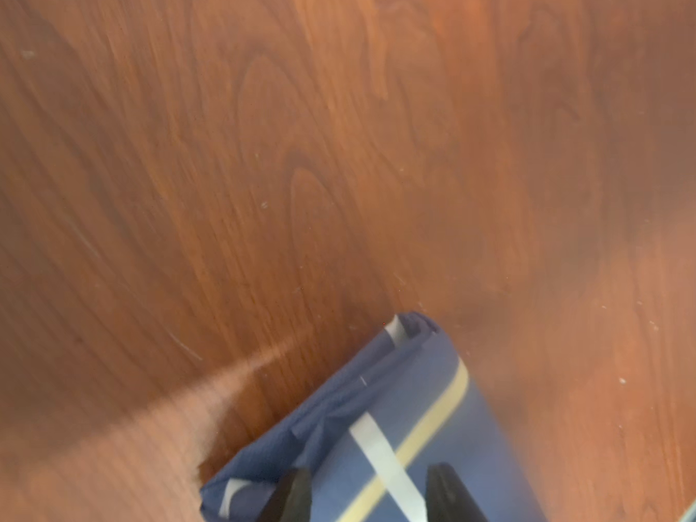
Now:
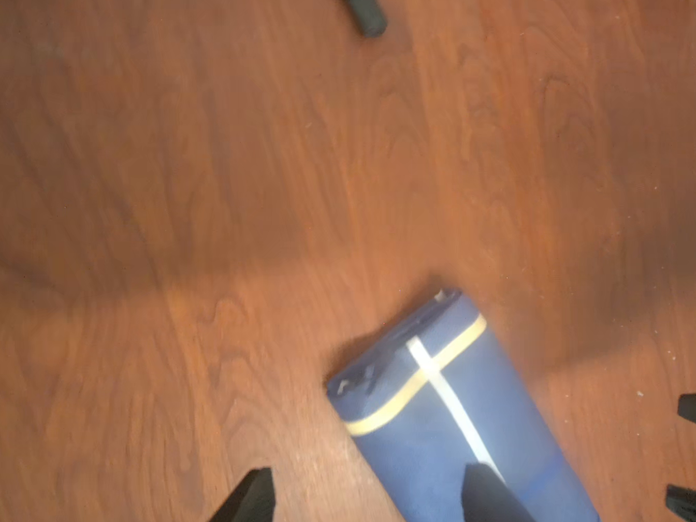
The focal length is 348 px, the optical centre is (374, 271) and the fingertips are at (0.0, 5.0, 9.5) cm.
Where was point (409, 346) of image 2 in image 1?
[357, 436]
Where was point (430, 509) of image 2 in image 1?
out of view
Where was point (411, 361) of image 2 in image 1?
[362, 463]
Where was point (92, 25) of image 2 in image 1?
out of view
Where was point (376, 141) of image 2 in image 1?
[203, 78]
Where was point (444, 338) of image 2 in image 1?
[411, 413]
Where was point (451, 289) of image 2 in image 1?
[411, 320]
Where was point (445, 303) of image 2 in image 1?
[409, 347]
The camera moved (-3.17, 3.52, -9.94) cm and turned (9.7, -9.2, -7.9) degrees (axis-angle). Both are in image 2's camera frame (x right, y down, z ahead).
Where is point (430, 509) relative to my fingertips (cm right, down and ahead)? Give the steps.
Match in image 1: out of view, so can't triangulate
Depth by eye ~ 20.4 cm
Right of the camera ~ 3.3 cm
Down from the camera ~ 13.1 cm
From the fingertips = (right, down, depth) - fingertips = (3.3, 13.1, 20.4) - (0.0, 5.0, 9.5) = (3.3, 8.1, 10.9) cm
Would closing now pinch that exact spot? no
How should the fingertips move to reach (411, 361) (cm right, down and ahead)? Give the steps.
Match in image 1: (362, 463)
Lens distortion: small
With the camera's turn undone = (362, 463) rotated by (-9.7, 9.2, 7.9) degrees = (386, 549)
Parallax in y = 549 - 361 = 188 px
Pixels from centre = 549 - 271 = 278 px
Depth = (focal length * move down - pixels from centre * move ahead) / parallax = (348 * 3.52 - 278 * (-9.94)) / 188 = (1224.96 - (-2763.32)) / 188 = 3988.28 / 188 = 21.2 cm
Right of the camera ~ 2.3 cm
Down from the camera ~ 5.1 cm
From the fingertips = (right, down, depth) - fingertips = (2.3, 5.1, 21.2) - (0.0, 5.0, 9.5) = (2.3, 0.1, 11.7) cm
Would closing now pinch that exact spot? no
